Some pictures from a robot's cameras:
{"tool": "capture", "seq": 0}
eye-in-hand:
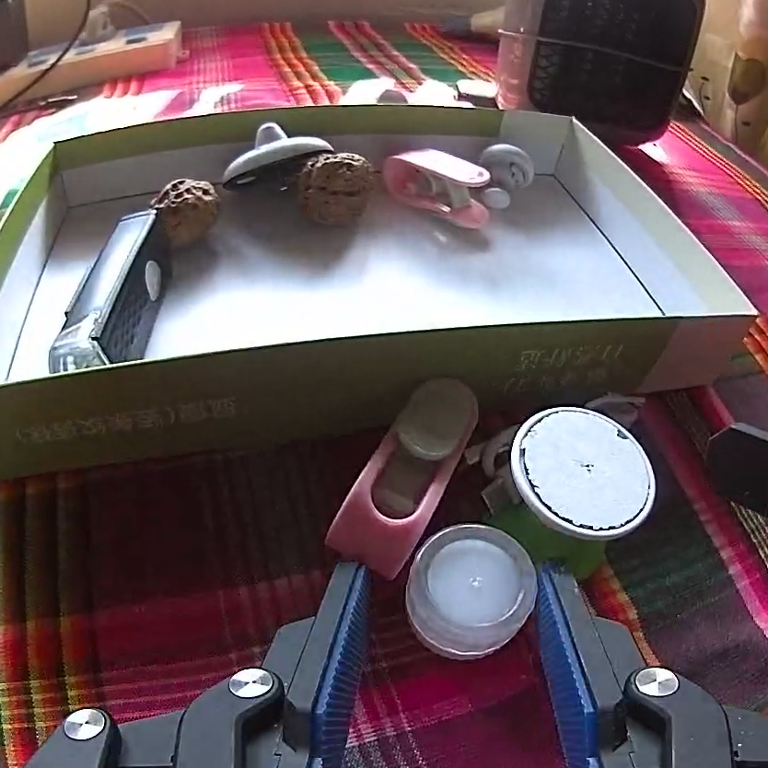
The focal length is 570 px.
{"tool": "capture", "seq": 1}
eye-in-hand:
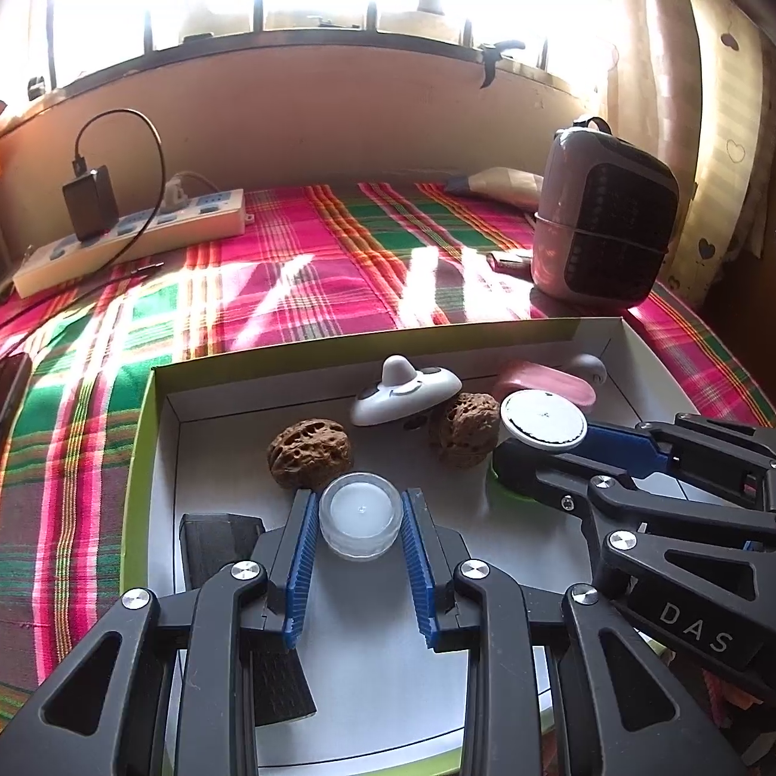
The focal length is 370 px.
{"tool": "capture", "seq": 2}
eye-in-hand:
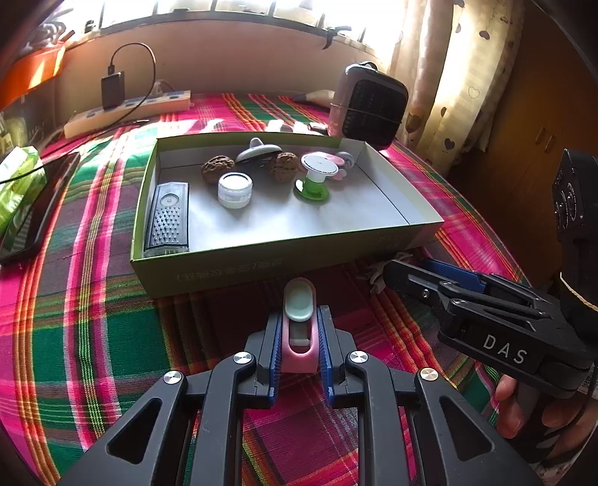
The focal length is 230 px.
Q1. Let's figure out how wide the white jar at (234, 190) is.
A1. It's about 2.7 centimetres across.

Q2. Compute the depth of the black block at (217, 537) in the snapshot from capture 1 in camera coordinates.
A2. It's roughly 10.1 centimetres from the lens.

